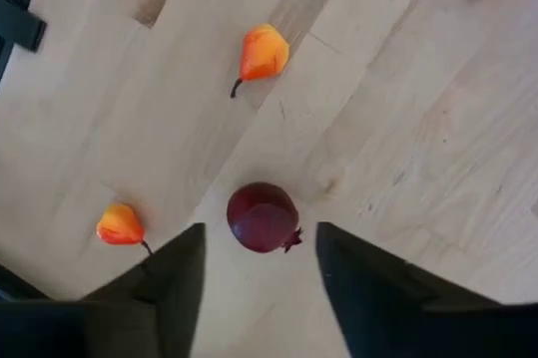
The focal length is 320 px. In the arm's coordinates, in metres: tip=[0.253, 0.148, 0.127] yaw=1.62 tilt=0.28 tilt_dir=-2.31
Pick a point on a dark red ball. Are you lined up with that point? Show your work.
Dark red ball: at (264, 215)
Where the gripper would land: (278, 177)
Gap right in the picture ≈ -0.007 m
Gap up in the picture ≈ -0.020 m
Picture right, in the arm's axes = (cos(yaw), sin(yaw)) = (cos(1.62), sin(1.62)) = (-0.049, 0.999)
Picture up, in the arm's axes = (-sin(yaw), cos(yaw)) = (-0.999, -0.049)
Move = gap right * picture right + gap up * picture up = -0.007 * (-0.049, 0.999) + (-0.020) * (-0.999, -0.049) = (0.020, -0.006) m
Goal = tip + move = (0.253, 0.148) + (0.020, -0.006) = (0.273, 0.142) m
Length of the move = sqrt(0.020^2 + (-0.006)^2) = 0.021 m
Lined up (within 0.02 m)? 0.021 >= 0.02, so no
